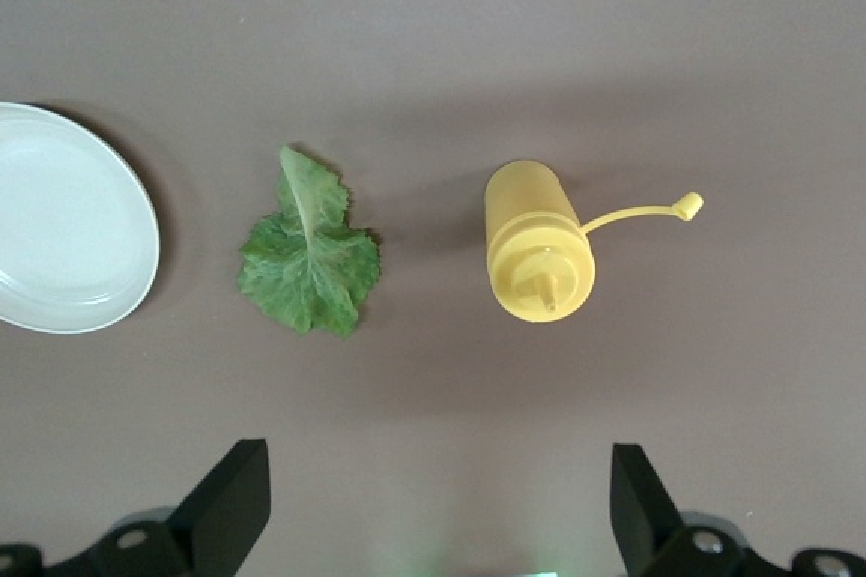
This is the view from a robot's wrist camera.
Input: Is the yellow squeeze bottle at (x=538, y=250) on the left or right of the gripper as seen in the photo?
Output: right
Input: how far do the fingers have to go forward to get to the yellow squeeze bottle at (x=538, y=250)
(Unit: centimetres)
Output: 17.0 centimetres
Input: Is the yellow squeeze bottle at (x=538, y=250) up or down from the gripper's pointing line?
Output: up
